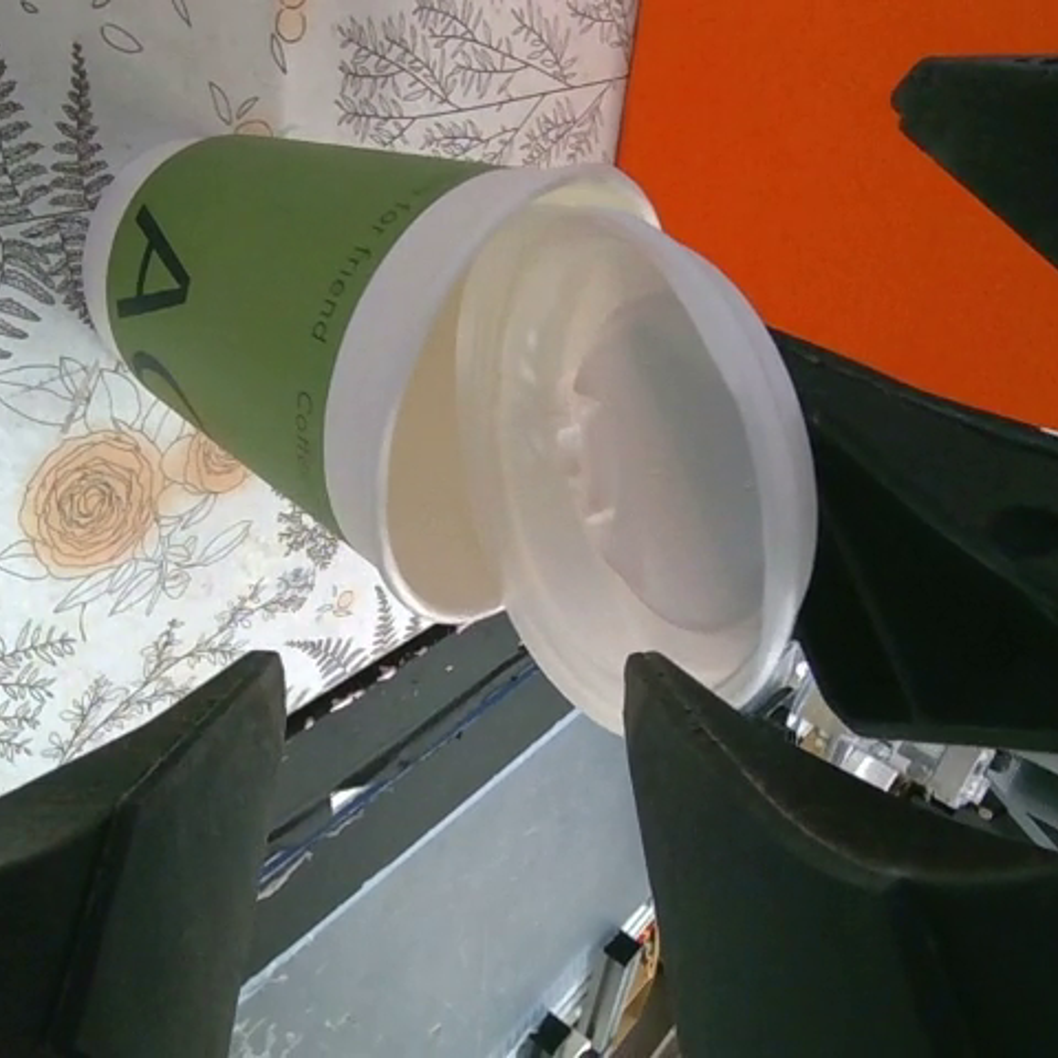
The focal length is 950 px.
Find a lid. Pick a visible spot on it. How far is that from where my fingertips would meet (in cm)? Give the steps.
Where the fingertips would meet: pixel (457, 658), depth ≈ 14.9 cm
Lid: pixel (633, 424), depth ≈ 14.0 cm
Forward = object depth - fingertip depth = 14.0 - 14.9 = -0.9 cm
Right of the fingertips ≈ 2.6 cm
Down from the fingertips ≈ -3.6 cm
Straight-line distance = √(forward² + right² + down²) = √((-0.9)² + 2.6² + (-3.6)²) = 4.5 cm
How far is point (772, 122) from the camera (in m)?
0.319
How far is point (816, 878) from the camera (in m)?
0.067
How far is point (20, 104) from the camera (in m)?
0.190
